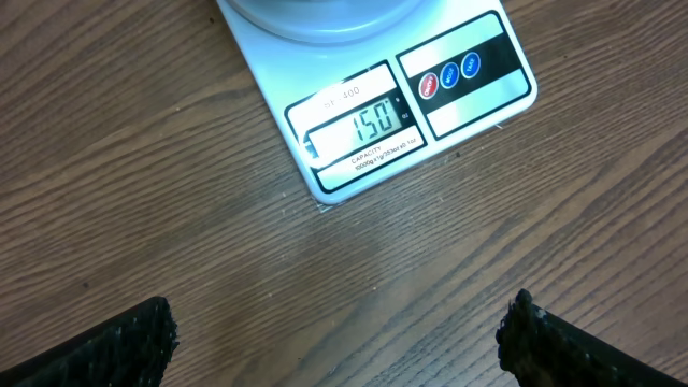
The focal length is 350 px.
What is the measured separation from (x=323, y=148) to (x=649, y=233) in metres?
0.21

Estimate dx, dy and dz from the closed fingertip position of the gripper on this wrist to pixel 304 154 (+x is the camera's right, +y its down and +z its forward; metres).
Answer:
(-0.023, -0.057, 0.107)

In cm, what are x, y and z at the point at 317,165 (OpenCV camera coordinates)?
(-1.6, -1.7, 20.2)

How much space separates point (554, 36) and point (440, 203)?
137 millimetres

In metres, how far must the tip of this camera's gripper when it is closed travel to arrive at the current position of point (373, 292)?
0.12

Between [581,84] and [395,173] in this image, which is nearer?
[395,173]

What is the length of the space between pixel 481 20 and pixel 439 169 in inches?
3.60

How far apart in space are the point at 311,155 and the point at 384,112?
0.05 metres

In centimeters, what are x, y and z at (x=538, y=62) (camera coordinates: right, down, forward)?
(12.7, -8.7, 22.8)

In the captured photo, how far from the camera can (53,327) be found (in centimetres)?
20.7

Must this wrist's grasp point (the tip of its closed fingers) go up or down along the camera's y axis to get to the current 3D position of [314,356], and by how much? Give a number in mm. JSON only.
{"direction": "down", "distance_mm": 63}

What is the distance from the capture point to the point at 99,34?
22.4 centimetres

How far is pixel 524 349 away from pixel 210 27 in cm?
24.2

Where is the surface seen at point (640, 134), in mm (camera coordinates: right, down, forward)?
(192, -39, 225)

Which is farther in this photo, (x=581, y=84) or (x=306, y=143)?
(x=581, y=84)

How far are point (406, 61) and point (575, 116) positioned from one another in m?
0.12

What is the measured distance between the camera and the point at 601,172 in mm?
222

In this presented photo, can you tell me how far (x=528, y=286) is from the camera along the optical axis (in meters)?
0.21

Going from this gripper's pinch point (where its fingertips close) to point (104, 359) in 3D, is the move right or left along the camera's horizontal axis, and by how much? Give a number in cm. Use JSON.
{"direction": "left", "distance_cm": 4.8}

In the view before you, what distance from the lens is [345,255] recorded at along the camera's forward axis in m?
0.21

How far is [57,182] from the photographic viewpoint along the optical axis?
0.704 ft

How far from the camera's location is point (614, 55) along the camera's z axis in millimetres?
229

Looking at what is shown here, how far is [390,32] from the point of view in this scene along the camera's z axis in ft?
0.67

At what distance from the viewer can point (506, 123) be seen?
224 millimetres
